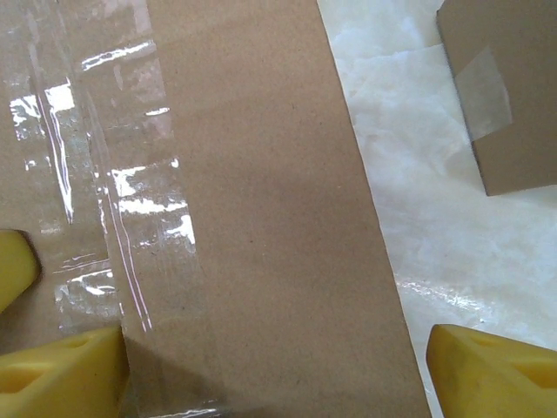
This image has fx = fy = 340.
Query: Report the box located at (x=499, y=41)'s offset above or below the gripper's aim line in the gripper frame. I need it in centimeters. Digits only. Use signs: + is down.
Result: -7.6
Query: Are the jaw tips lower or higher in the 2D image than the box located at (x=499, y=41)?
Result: lower
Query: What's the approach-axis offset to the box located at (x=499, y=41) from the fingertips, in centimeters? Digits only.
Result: 12.5
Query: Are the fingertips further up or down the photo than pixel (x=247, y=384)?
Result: up
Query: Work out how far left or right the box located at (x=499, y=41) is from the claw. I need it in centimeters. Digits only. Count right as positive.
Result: 11.3
